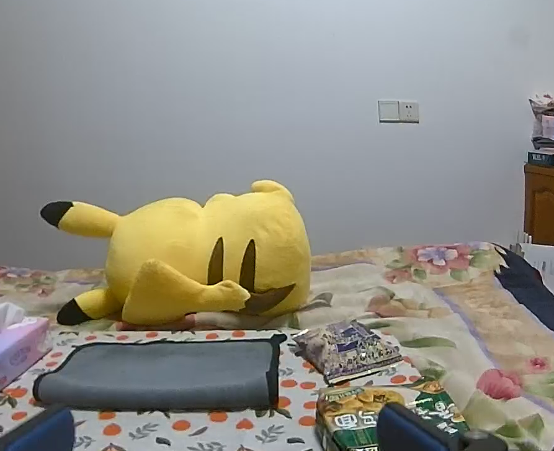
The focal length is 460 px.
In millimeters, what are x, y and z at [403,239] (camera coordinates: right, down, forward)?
(535, 48, 1899)

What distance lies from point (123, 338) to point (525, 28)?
80.94 inches

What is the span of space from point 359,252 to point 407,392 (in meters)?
0.730

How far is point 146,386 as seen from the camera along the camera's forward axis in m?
0.499

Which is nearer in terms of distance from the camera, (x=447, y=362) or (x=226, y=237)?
(x=447, y=362)

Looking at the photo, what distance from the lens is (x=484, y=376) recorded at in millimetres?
564

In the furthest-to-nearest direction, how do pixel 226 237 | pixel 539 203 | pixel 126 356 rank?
pixel 539 203
pixel 226 237
pixel 126 356

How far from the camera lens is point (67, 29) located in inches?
68.73

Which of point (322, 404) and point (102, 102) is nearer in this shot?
point (322, 404)

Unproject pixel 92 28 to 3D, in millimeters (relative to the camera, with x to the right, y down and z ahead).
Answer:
(-760, -880, 1751)

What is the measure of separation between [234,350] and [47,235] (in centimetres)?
160.4

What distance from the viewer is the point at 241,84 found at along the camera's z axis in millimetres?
1803

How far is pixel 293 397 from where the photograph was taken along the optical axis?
0.511m

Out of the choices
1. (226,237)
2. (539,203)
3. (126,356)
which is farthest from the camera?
(539,203)

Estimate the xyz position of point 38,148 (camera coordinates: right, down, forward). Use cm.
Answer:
(-103.9, -37.3, 182.8)

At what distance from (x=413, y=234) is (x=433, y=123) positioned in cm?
47.8

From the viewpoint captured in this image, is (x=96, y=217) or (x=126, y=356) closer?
(x=126, y=356)

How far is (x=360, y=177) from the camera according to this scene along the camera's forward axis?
1860 mm

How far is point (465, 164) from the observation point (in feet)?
6.050

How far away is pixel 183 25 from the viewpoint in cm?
176.0

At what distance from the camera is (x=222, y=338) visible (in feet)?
2.251

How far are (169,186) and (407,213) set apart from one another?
99.5cm

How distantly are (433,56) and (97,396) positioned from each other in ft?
5.963
